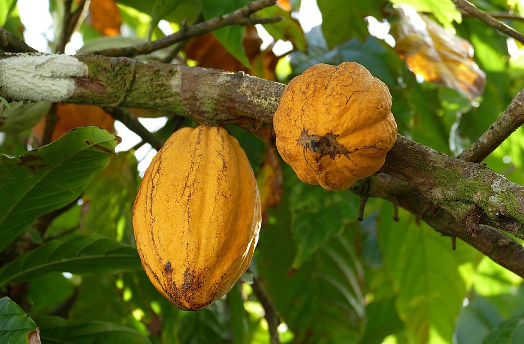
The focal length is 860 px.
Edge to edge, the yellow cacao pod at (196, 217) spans 11.0 centimeters.
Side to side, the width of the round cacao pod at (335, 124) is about 10.6 centimeters.
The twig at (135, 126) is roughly 1.4 centimeters across.
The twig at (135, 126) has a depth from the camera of 98.6 centimeters.
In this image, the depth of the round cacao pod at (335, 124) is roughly 70.6 centimeters.
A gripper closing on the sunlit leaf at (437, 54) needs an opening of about 6.7 centimeters.
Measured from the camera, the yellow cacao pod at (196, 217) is 74.2 centimeters away.
